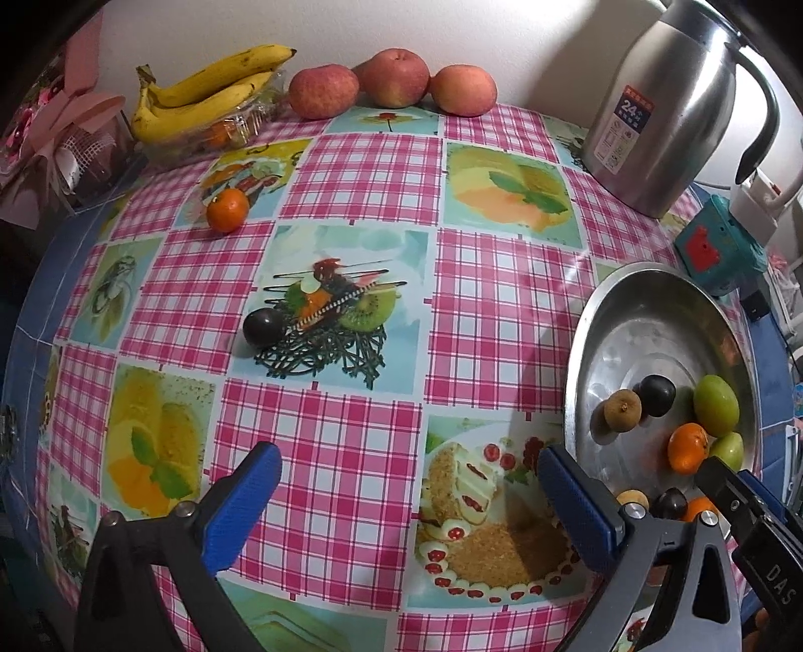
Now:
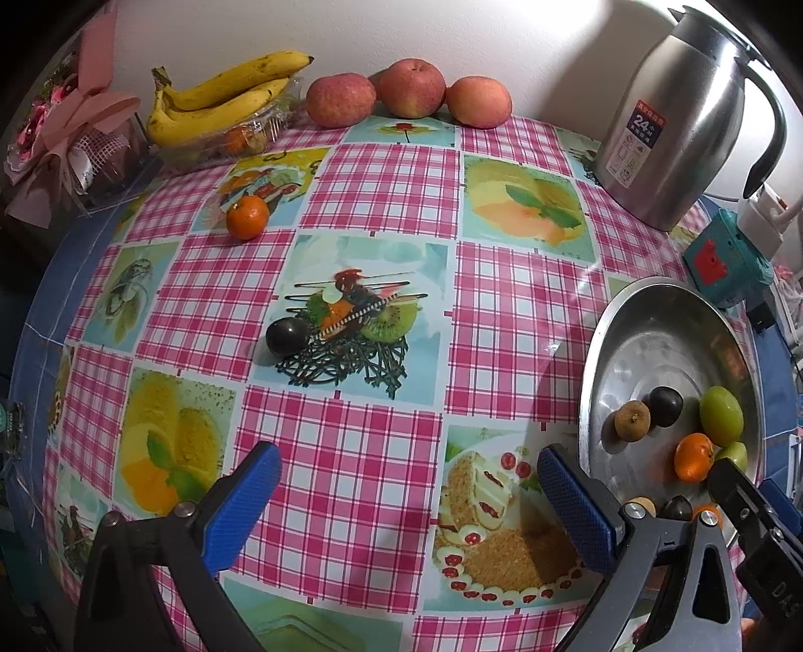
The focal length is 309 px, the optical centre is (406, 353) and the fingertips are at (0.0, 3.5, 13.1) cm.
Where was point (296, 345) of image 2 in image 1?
[274, 336]
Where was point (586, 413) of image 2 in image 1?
[573, 402]
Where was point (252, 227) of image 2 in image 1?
[232, 220]
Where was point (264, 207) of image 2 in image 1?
[243, 199]
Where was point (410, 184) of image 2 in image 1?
[391, 172]
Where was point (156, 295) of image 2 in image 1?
[139, 291]
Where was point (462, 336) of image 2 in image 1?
[443, 324]
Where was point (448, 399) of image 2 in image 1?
[428, 388]
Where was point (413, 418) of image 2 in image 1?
[392, 409]
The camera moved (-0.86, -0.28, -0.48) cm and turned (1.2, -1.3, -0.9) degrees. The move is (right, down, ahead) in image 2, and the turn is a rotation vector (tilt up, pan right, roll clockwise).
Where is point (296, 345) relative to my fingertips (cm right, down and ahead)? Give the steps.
In image 1: (274, 336)
Lens distortion: too large to triangulate
Estimated depth ≈ 17.2 cm
Right of the camera ≈ -6.4 cm
Down from the camera ≈ -0.5 cm
From the fingertips = (right, down, depth) - fingertips = (-6.4, -0.5, 17.2) - (0.0, 3.5, 13.1) = (-6.4, -4.0, 4.1) cm
Between the fingers? no
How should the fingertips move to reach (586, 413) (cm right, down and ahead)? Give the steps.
In image 1: (573, 402)
Lens distortion: too large to triangulate
Estimated depth ≈ 13.8 cm
Right of the camera ≈ 9.3 cm
Down from the camera ≈ 3.1 cm
From the fingertips = (right, down, depth) - fingertips = (9.3, 3.1, 13.8) - (0.0, 3.5, 13.1) = (9.3, -0.4, 0.7) cm
Between the fingers? no
